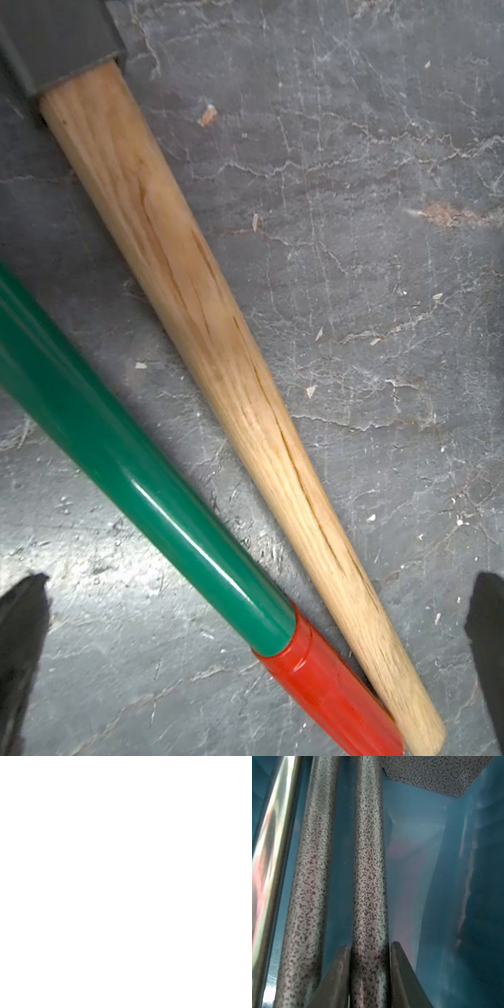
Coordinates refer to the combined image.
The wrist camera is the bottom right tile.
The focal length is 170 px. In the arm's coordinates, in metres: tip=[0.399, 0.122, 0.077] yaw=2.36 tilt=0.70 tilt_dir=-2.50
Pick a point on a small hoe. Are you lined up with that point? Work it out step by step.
Small hoe: at (367, 848)
Going straight down, the gripper lands at: (370, 961)
Error right in the image ≈ -0.002 m
Error up in the image ≈ 0.062 m
Image right, in the arm's axes = (cos(yaw), sin(yaw)) = (cos(2.36), sin(2.36)) = (-0.710, 0.704)
Image up, in the arm's axes = (-sin(yaw), cos(yaw)) = (-0.704, -0.710)
Move = error right × image right + error up × image up = -0.002 × (-0.710, 0.704) + 0.062 × (-0.704, -0.710) = (-0.042, -0.045) m
New position = tip + move = (0.399, 0.122) + (-0.042, -0.045) = (0.357, 0.077) m
Length of the move = √((-0.042)² + (-0.045)²) = 0.062 m
Lined up (within 0.02 m)? 0.062 ≥ 0.02, so no
